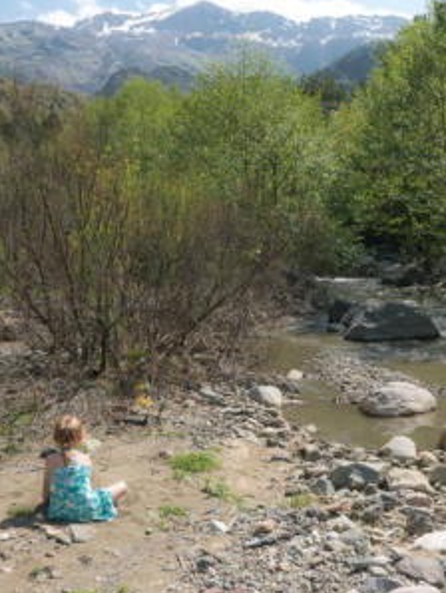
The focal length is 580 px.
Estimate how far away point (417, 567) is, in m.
4.81
